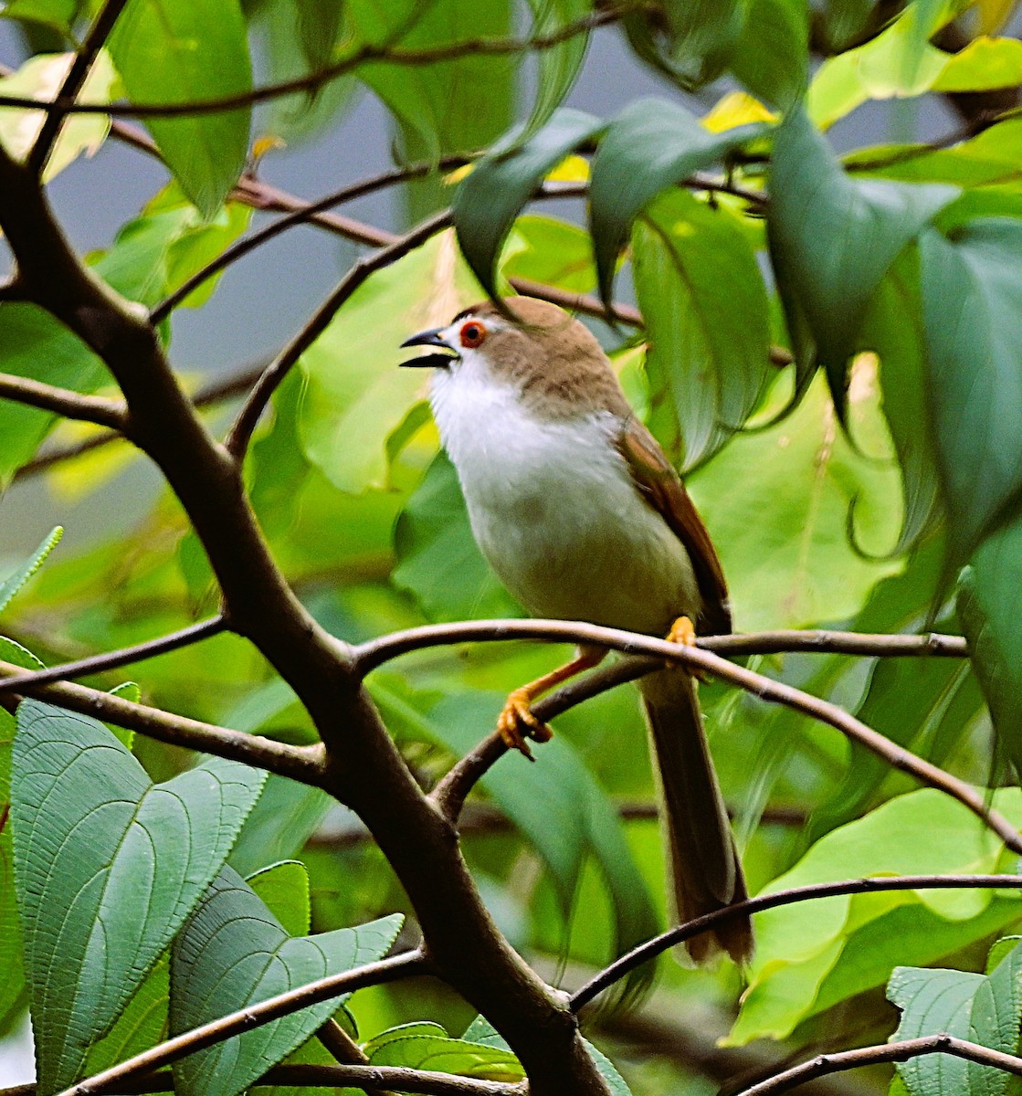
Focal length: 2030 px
Ignore everything else; how wide is the green leaf at <107, 868>? Tell me briefly. Answer: 4.5 cm wide.
Q: distance between the thin twig at <616, 636> and the green leaf at <107, 868>? Tell me briefly. Answer: The distance is about 13.4 cm.
